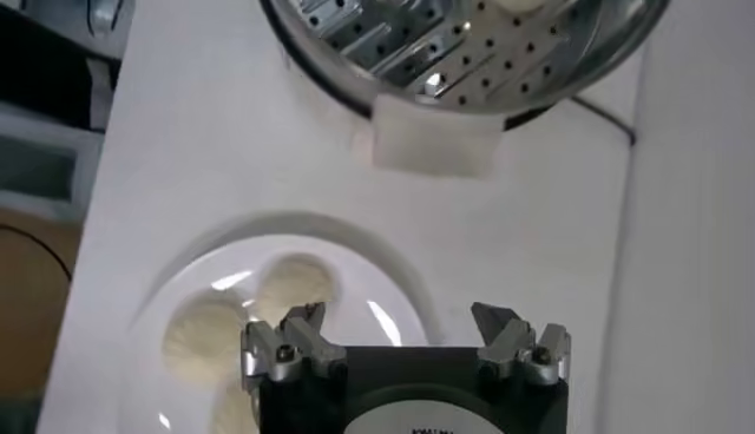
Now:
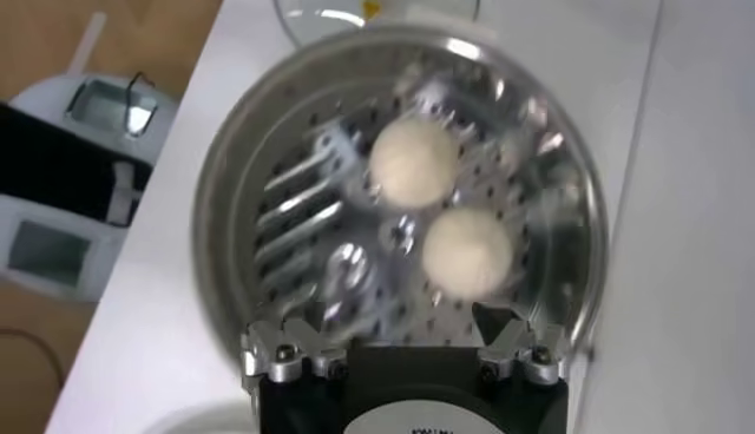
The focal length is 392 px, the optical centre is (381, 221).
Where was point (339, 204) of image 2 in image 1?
out of view
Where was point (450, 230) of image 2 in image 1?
out of view
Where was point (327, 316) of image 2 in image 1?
[377, 39]
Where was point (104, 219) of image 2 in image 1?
[88, 127]
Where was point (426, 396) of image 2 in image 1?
on the gripper
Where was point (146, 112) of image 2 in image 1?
[111, 6]
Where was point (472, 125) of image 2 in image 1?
out of view
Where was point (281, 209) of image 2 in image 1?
out of view
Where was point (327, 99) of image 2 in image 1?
out of view
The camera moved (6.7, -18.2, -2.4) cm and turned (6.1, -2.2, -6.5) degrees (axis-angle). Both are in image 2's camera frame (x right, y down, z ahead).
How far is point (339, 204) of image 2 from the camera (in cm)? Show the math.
Match in image 1: out of view, so can't triangulate
Depth by eye ≈ 33.8 cm
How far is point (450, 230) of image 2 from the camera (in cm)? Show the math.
Match in image 1: out of view, so can't triangulate
Depth by eye ≈ 31.2 cm
